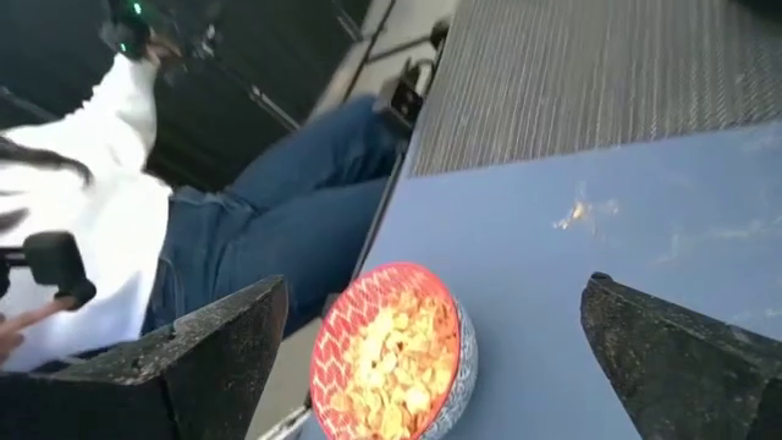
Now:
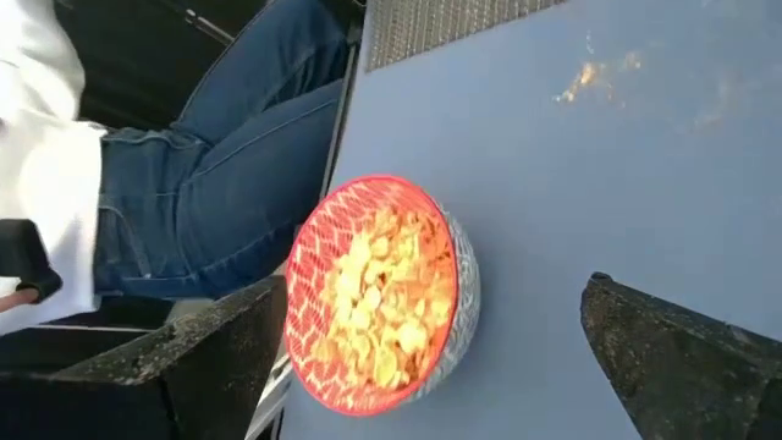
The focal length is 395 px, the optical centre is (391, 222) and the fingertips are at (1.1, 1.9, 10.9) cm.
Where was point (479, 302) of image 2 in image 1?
[476, 376]
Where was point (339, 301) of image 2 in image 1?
[360, 361]
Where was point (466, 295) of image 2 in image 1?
[464, 367]
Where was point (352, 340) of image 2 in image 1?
[366, 397]
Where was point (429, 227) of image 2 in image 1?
[442, 311]
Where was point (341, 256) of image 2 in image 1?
[367, 324]
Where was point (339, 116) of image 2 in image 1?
[379, 209]
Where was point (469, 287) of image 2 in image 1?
[468, 362]
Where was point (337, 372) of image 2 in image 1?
[349, 423]
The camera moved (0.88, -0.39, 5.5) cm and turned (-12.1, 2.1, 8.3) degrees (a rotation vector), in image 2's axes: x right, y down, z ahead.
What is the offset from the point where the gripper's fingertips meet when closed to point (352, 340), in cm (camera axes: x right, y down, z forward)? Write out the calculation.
In image 1: (366, 397)
Lens distortion: small
Corrected for the turn = (366, 397) rotated by (12.1, -2.1, -8.3) degrees = (372, 308)
Parallax in y = 308 − 340 = -32 px
Pixels from centre = 308 − 222 = 86 px
Depth = (focal length × move down − pixels from centre × move ahead) / parallax = (395 × (-0.39) − 86 × 5.5) / (-32) = (-154.05 − 473) / (-32) = -627.05 / (-32) = 19.6 cm
Right of the camera = (x − centre x) × depth / focal length = (352 − 391) × 19.6 / 395 = -1.9 cm
Down from the camera = (y − centre y) × depth / focal length = (340 − 222) × 19.6 / 395 = 5.9 cm
From the fingertips = (right, down, depth) − fingertips = (-1.9, 5.9, 19.6) − (1.1, 1.9, 10.9) = (-3.0, 4.0, 8.7) cm
Between the fingers? no
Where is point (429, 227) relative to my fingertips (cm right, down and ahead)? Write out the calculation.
In image 1: (442, 311)
Lens distortion: small
Corrected for the turn = (442, 311) rotated by (12.1, -2.1, -8.3) degrees = (432, 219)
Parallax in y = 219 − 227 = -8 px, too small to triangulate
Estimated depth ≈ 18.8 cm
Right of the camera = (x − centre x) × depth / focal length = (429 − 391) × 18.8 / 395 = 1.8 cm
Down from the camera = (y − centre y) × depth / focal length = (227 − 222) × 18.8 / 395 = 0.2 cm
From the fingertips = (right, down, depth) − fingertips = (1.8, 0.2, 18.8) − (1.1, 1.9, 10.9) = (0.7, -1.7, 7.9) cm
Between the fingers? no
